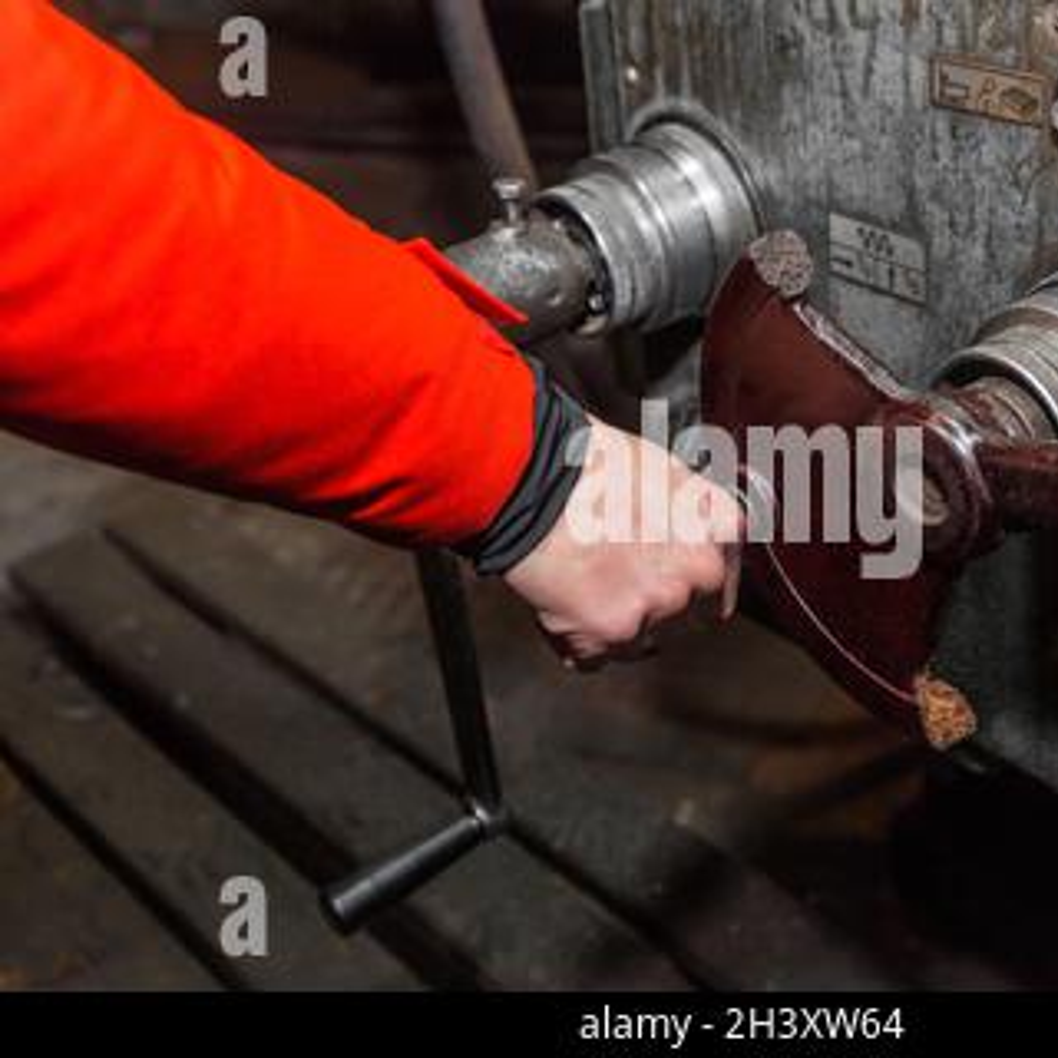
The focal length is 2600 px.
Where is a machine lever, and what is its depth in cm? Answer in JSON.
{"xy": [474, 765], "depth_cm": 130.0}
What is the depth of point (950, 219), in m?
1.114
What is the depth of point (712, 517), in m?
1.108
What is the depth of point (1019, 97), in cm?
106.1
